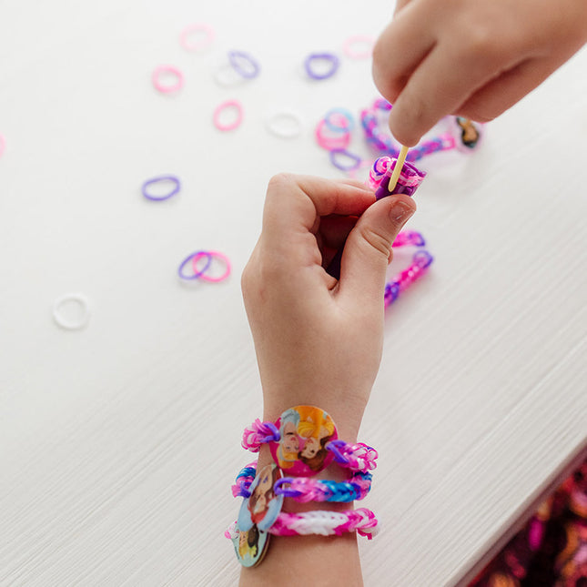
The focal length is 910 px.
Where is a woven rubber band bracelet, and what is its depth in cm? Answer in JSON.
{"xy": [320, 524], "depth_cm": 32.4}
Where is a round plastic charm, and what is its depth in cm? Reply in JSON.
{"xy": [261, 500], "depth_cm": 33.3}
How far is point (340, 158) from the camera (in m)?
0.461
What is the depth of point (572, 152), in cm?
45.6
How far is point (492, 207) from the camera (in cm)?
44.3
